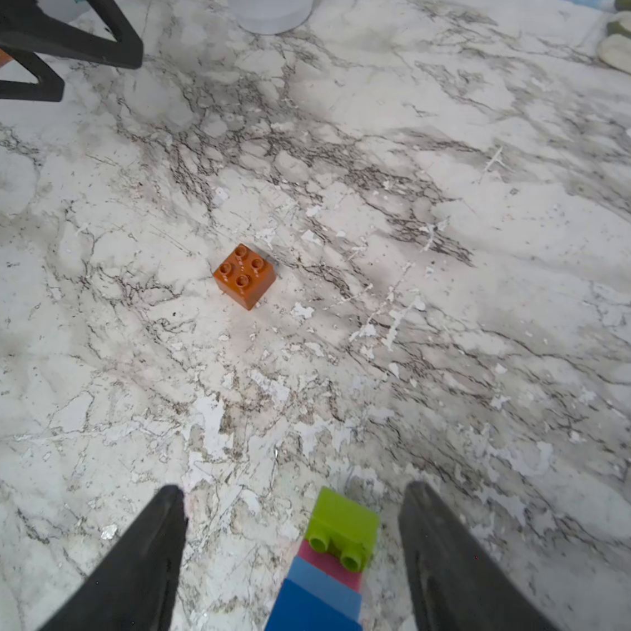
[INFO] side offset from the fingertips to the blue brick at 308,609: right by 0.8 cm
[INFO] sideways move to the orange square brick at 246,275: left by 2.8 cm
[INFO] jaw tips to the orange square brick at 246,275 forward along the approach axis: 17.5 cm
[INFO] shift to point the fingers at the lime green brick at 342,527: right by 2.7 cm and down by 8.5 cm
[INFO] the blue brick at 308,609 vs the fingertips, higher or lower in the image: lower
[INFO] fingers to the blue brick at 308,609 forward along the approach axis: 1.3 cm
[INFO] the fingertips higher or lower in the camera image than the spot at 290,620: higher
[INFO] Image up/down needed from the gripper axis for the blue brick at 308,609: down
